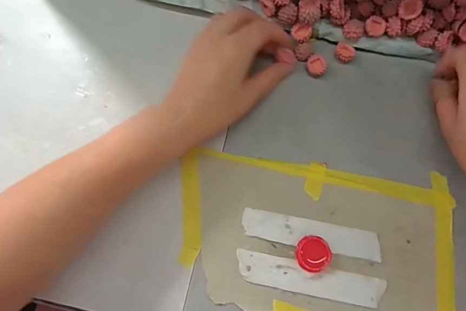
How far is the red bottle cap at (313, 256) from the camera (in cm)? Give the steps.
Opposite edges: (313, 235), (314, 273)
Physical size ≈ 3.1 cm
Size in pixels = √((314 − 313)² + (273 − 235)²) = 38 px
Focal length ≈ 330 px
Depth = focal length × physical size ÷ size in pixels = 330 × 3.1 ÷ 38 = 26.9 cm
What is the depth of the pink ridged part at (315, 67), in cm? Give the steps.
Opposite edges: (316, 54), (316, 77)
Physical size ≈ 2.3 cm
Size in pixels = 77 − 54 = 23 px
Depth = focal length × physical size ÷ size in pixels = 330 × 2.3 ÷ 23 = 33.0 cm
